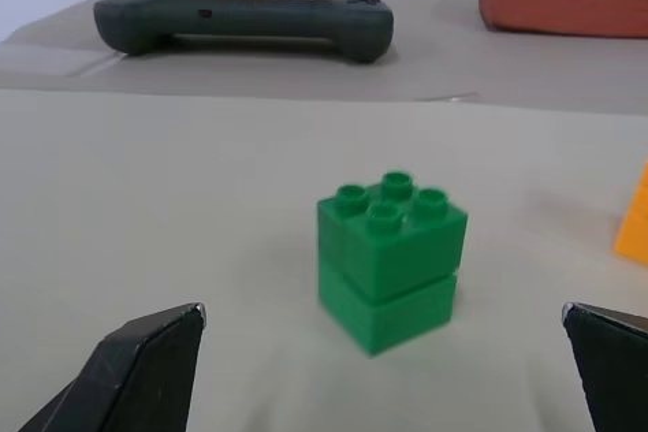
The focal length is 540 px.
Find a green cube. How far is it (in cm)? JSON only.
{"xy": [393, 235], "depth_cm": 14.4}
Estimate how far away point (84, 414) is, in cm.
6.4
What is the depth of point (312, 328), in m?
0.171
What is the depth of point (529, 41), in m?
0.472
